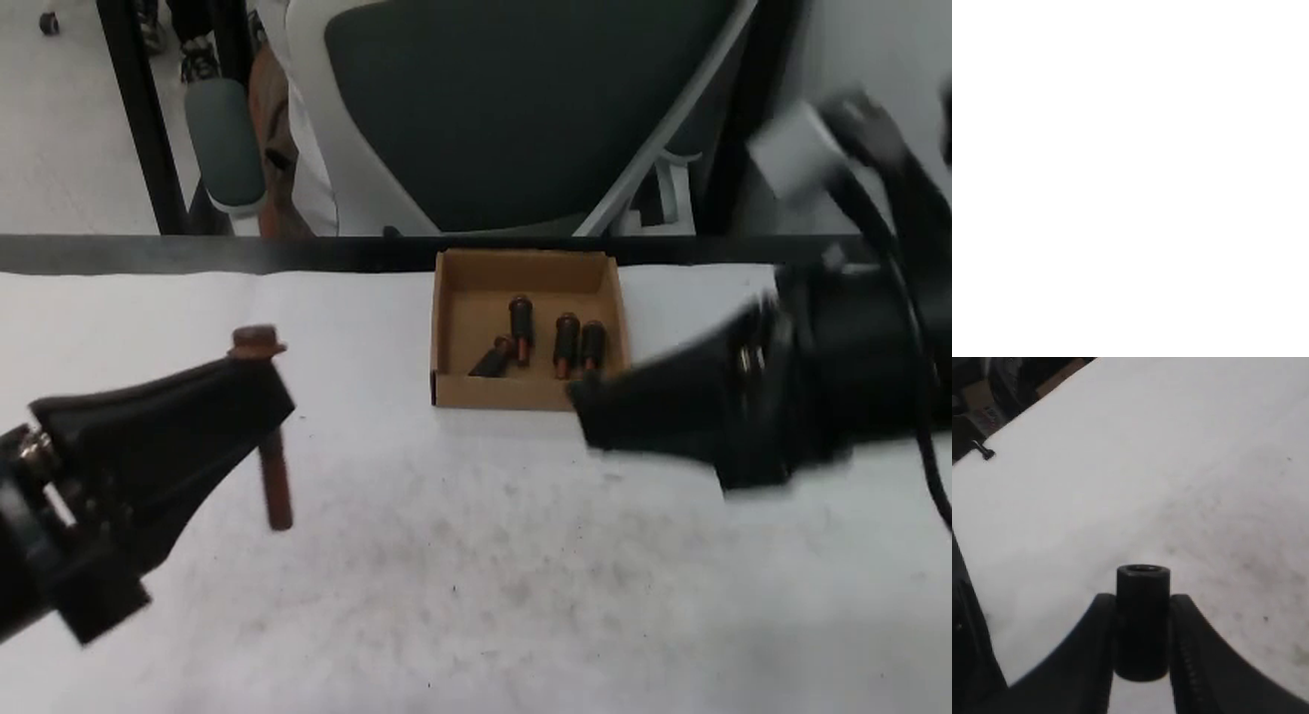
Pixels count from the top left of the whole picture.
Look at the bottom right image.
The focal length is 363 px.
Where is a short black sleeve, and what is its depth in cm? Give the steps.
Position in the image: (1142, 606)
Opposite edges: (1143, 564), (1143, 681)
Size in pixels = 681 - 564 = 117 px
Real size ~ 3.4 cm
Depth = focal length * real size / size in pixels = 363 * 3.4 / 117 = 10.5 cm
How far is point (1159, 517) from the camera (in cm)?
45.9
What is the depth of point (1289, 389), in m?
0.500
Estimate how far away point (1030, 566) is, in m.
0.489
